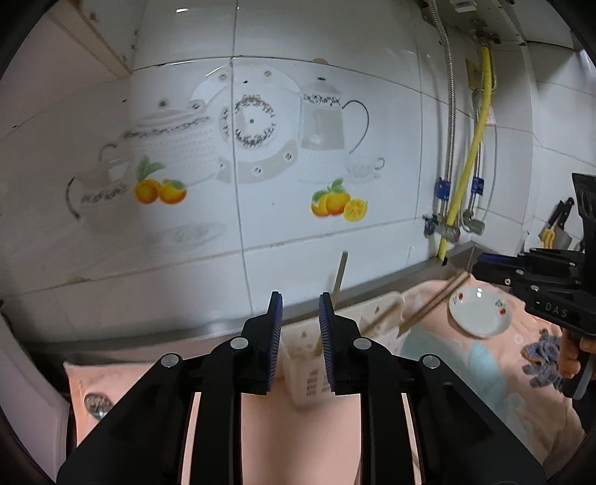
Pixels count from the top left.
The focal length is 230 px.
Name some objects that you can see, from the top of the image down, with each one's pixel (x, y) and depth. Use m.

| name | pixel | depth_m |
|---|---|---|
| white plate | [484, 312] | 0.417 |
| white plastic basket | [304, 372] | 0.239 |

